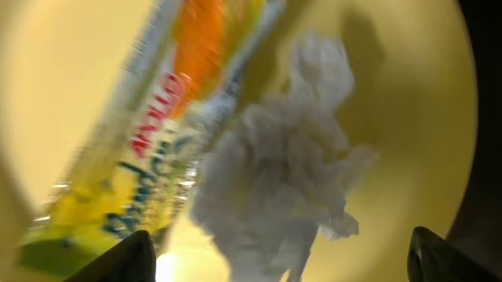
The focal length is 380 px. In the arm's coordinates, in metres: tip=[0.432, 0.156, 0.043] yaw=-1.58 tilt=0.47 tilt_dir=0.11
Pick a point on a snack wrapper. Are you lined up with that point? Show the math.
Snack wrapper: pixel (122, 192)
Going straight down, the gripper lands at: (276, 246)
Error right in the picture ≈ -0.058 m
Error up in the picture ≈ 0.011 m
Picture right, in the arm's axes = (cos(yaw), sin(yaw)) = (cos(-1.58), sin(-1.58)) = (-0.009, -1.000)
Picture up, in the arm's axes = (-sin(yaw), cos(yaw)) = (1.000, -0.009)
Move = error right × picture right + error up × picture up = -0.058 × (-0.009, -1.000) + 0.011 × (1.000, -0.009) = (0.012, 0.058) m
Goal = tip + move = (0.432, 0.156) + (0.012, 0.058) = (0.444, 0.214) m
Distance to move = √(0.012² + 0.058²) = 0.059 m
Lined up (within 0.02 m)? 0.059 ≥ 0.02, so no
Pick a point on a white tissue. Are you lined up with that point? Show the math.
White tissue: pixel (279, 177)
Going straight down, the gripper lands at: (276, 246)
Error right in the picture ≈ 0.001 m
Error up in the picture ≈ 0.020 m
Picture right, in the arm's axes = (cos(yaw), sin(yaw)) = (cos(-1.58), sin(-1.58)) = (-0.009, -1.000)
Picture up, in the arm's axes = (-sin(yaw), cos(yaw)) = (1.000, -0.009)
Move = error right × picture right + error up × picture up = 0.001 × (-0.009, -1.000) + 0.020 × (1.000, -0.009) = (0.020, -0.001) m
Goal = tip + move = (0.432, 0.156) + (0.020, -0.001) = (0.452, 0.155) m
Distance to move = √(0.020² + (-0.001)²) = 0.02002 m
Lined up (within 0.02 m)? 0.02002 ≥ 0.02, so no
